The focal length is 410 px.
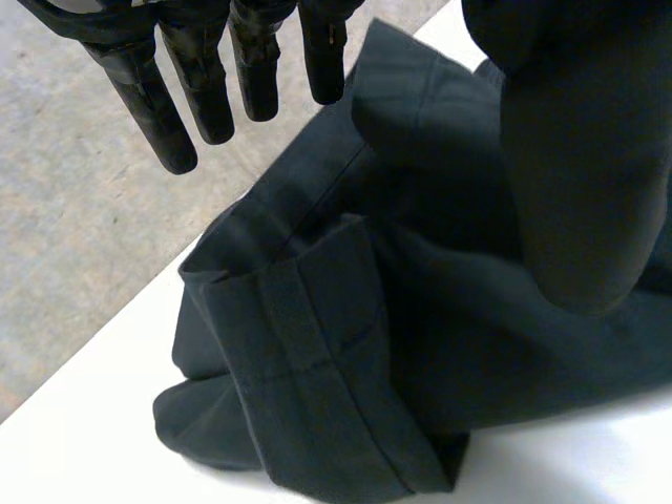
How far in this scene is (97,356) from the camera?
22.05 inches

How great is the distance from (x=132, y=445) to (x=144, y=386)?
0.224 feet

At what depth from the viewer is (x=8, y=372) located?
1.850 feet

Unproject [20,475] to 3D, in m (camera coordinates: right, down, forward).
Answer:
(-0.360, 0.250, 0.465)

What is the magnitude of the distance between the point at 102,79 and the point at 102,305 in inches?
12.59

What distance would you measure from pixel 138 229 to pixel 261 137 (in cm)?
24.6

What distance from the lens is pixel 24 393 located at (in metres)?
0.576

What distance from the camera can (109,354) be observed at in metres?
0.544

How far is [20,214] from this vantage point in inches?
21.22

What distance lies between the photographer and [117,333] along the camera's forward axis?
1.885ft

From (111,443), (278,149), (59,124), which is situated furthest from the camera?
(278,149)

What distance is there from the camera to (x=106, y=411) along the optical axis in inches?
18.28

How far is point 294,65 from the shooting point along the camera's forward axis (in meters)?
0.695

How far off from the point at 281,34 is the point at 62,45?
1.038ft

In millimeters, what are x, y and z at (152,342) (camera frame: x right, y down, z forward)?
(-230, 109, 513)

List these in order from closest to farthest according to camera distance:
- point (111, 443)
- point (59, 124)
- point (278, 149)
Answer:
point (111, 443) < point (59, 124) < point (278, 149)

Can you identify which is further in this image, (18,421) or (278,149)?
(278,149)

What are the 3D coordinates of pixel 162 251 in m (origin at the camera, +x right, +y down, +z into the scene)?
(-0.271, -0.006, 0.637)

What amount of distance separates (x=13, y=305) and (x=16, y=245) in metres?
0.082

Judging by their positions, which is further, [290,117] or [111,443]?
[290,117]

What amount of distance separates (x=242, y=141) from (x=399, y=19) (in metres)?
0.397

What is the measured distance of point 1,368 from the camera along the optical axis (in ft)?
1.833

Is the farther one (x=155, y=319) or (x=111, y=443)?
(x=155, y=319)
